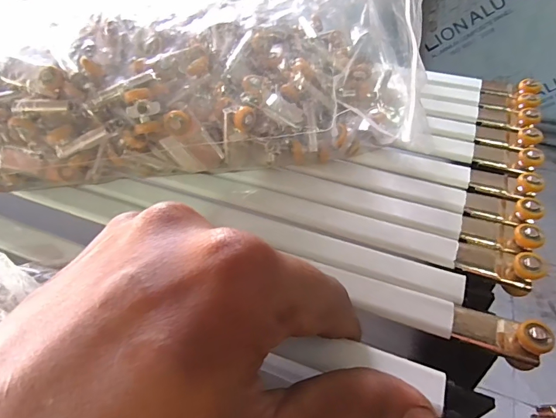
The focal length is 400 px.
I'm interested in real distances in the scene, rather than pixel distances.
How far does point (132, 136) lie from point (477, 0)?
168.9 cm

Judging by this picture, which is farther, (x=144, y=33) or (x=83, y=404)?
(x=144, y=33)

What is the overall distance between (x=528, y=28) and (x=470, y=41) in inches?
8.02

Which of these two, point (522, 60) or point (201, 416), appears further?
point (522, 60)

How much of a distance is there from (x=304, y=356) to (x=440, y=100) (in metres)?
0.195

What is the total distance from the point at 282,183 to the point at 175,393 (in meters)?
0.147

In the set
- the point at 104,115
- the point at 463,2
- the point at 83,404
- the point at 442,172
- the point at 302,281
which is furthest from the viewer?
the point at 463,2

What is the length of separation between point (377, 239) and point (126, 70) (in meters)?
0.148

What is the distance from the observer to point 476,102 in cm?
26.1

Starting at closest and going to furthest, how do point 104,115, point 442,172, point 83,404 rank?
point 83,404, point 104,115, point 442,172

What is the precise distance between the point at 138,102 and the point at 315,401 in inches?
6.03

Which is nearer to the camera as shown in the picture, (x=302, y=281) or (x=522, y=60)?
(x=302, y=281)

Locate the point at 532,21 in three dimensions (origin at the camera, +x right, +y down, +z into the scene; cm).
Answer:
(94.7, -69.7, 144.0)

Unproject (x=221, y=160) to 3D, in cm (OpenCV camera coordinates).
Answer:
(-3.0, -2.6, 21.7)

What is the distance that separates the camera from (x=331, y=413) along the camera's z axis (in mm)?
119

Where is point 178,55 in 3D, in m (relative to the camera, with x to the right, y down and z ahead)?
(-0.048, -0.074, 0.192)

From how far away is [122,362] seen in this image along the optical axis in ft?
0.292

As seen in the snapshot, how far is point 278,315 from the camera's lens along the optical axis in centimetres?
10.6

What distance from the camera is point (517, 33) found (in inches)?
58.90

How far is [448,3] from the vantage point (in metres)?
1.531

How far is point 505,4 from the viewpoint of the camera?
56.74 inches

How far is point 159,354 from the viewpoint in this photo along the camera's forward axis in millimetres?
89

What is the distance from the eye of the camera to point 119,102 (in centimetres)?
19.2
